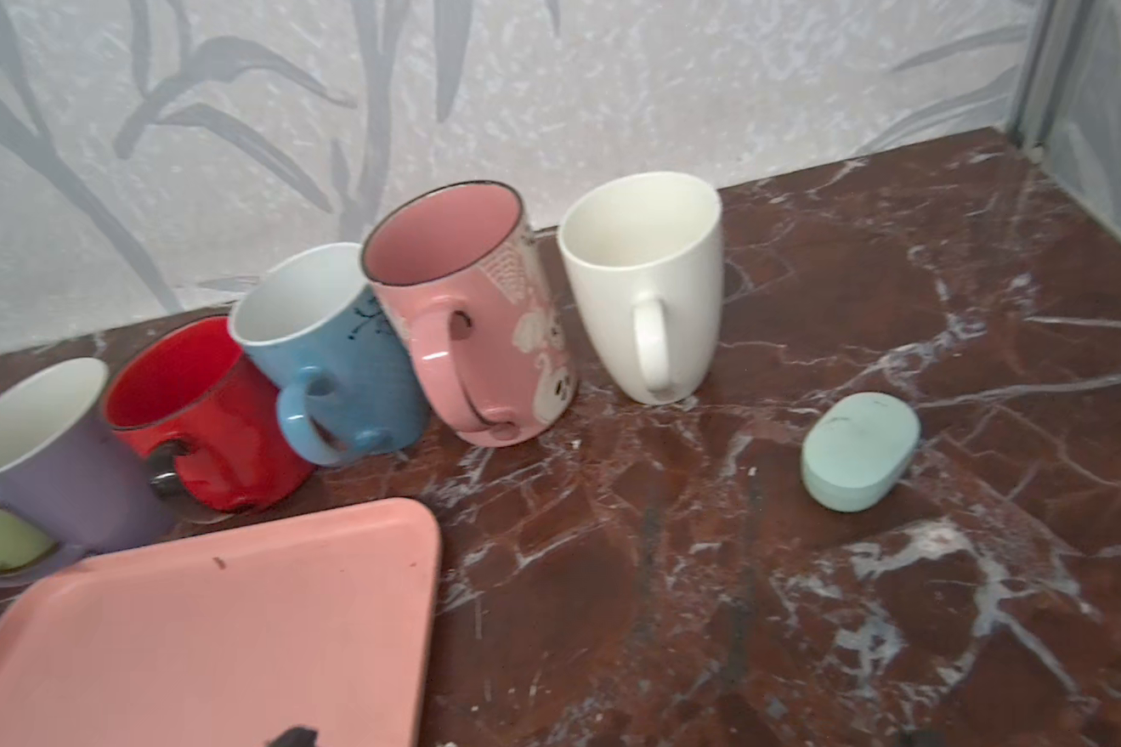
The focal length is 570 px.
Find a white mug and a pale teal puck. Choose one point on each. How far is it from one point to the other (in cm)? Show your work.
White mug: at (639, 234), depth ≈ 32.3 cm
Pale teal puck: at (860, 443), depth ≈ 26.7 cm
Offset in the image plane ≈ 14.7 cm
Depth offset = 32.3 - 26.7 = 5.6 cm
Distance = √(offset in the image plane² + depth offset²) = √(14.7² + 5.6²) = 15.7 cm
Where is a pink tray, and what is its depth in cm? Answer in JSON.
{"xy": [163, 655], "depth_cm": 30.5}
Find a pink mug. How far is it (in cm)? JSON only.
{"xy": [469, 333], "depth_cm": 27.7}
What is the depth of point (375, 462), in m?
0.366
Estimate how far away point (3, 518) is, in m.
0.353
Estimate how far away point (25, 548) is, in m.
0.372
